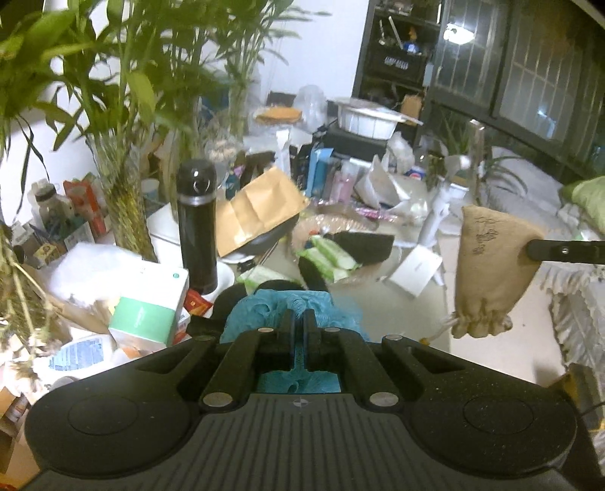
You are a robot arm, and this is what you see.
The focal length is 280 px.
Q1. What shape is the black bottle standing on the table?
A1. It is a tall, upright cylinder.

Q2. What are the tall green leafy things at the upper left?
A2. They are plants with long green stems and leaves.

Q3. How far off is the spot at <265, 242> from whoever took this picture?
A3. About 0.58 meters from the camera.

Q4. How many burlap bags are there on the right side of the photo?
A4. Just one.

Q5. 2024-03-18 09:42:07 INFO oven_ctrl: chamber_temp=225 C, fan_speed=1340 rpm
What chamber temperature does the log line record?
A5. The log line records a chamber temperature of 225 C.

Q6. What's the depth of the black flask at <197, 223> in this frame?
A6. It's 0.42 meters away.

